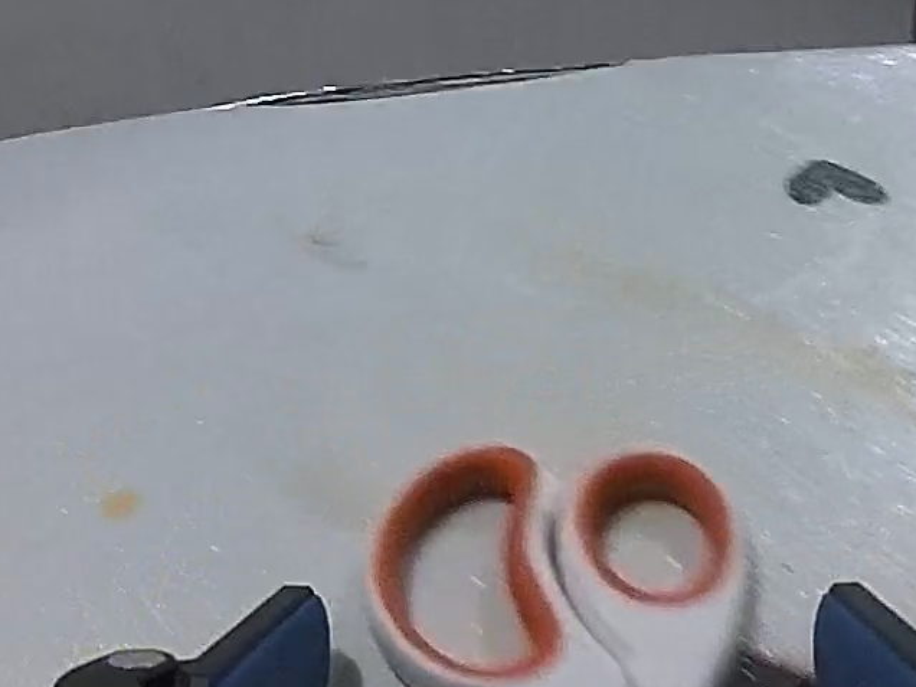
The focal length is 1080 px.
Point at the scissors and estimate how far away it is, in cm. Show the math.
Pixel: (627, 663)
Endpoints: (408, 684), (726, 666)
Size in pixels = sqrt((726 - 408)**2 + (684 - 666)**2) = 319 px
Real size ~ 4.7 cm
Distance = focal length * real size / size in pixels = 1080 * 4.7 / 319 = 15.9 cm
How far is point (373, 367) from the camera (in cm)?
22.5
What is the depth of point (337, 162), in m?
0.30
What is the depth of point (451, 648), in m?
0.16
